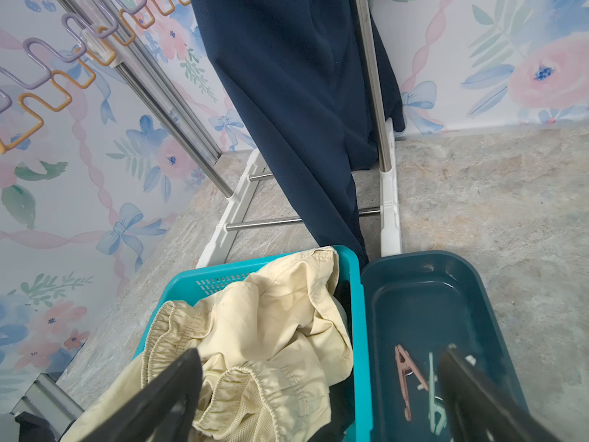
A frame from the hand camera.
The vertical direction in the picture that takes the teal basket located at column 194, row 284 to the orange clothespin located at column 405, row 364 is down.
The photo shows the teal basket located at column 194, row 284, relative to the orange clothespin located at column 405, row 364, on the left.
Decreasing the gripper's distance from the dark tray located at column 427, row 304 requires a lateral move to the right.
